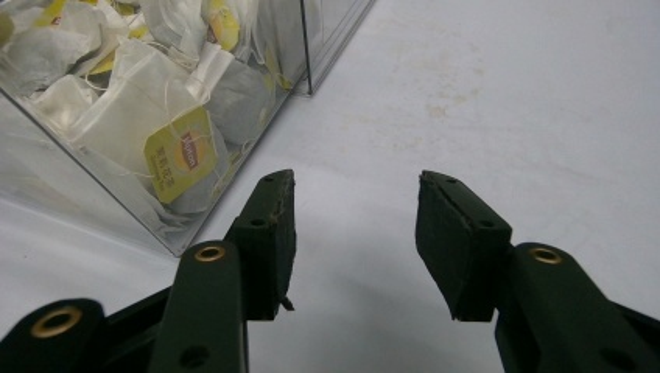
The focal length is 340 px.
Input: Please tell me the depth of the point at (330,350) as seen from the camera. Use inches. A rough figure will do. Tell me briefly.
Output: The point at (330,350) has a depth from the camera of 5 inches.
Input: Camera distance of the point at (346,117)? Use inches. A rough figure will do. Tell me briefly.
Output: The camera sees the point at (346,117) at a depth of 7 inches.
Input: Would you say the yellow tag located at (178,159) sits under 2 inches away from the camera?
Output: No.
